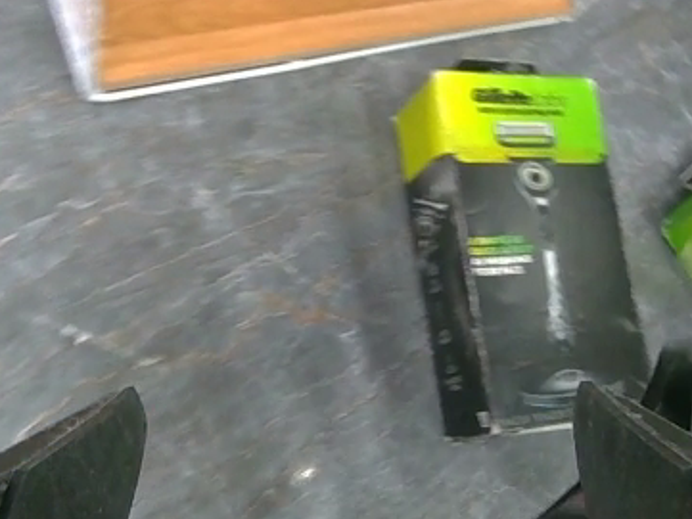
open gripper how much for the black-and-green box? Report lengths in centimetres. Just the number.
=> 10.7
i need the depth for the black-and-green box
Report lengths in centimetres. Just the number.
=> 37.2
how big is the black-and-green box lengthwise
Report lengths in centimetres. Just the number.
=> 18.2
